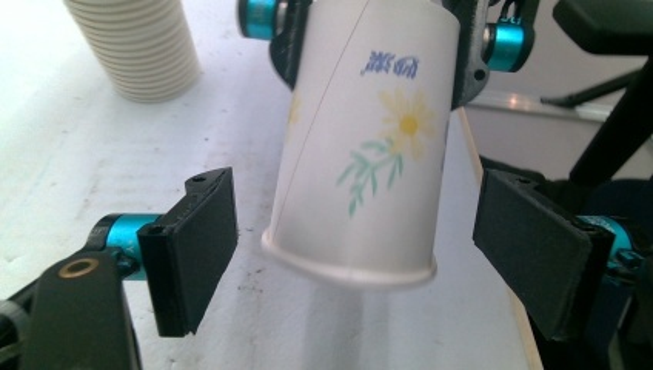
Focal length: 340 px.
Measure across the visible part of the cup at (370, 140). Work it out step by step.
Real size ~ 5.1 cm
Endpoints: (286, 131), (445, 149)
Size in the image = sqrt((445 - 286)**2 + (149 - 131)**2) = 160 px
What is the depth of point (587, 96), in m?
1.05
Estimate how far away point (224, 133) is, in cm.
25.6
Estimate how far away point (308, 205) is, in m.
0.10
